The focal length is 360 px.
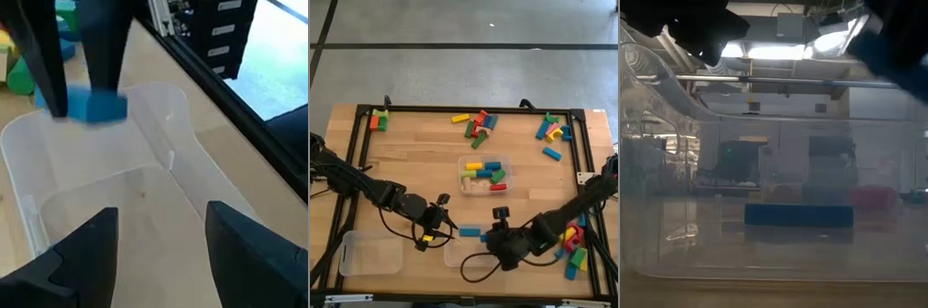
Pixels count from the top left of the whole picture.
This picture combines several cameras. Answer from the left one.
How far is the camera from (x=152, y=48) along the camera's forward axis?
47.5cm

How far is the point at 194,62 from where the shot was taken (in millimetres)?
451

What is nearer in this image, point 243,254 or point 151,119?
point 243,254

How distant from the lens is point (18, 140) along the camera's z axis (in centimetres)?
24.6

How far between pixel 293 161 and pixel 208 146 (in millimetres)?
76

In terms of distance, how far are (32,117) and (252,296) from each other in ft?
0.68

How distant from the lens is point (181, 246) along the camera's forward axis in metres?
0.27

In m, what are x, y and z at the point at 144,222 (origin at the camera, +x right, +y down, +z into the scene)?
(-0.008, 0.055, 0.285)

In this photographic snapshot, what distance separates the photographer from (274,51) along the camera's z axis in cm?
194.2

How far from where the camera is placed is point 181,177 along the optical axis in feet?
1.05

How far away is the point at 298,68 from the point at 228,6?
134.3cm

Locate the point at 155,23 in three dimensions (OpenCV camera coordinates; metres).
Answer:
(0.001, -0.182, 0.501)

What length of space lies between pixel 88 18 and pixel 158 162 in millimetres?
158

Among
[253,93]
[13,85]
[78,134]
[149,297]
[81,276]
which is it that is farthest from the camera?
[253,93]

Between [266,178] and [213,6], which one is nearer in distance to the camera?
[266,178]

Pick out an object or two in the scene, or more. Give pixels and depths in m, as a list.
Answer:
- blue block [94,107]: 0.178 m

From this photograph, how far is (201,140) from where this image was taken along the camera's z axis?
356 mm

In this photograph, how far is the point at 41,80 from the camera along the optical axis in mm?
180
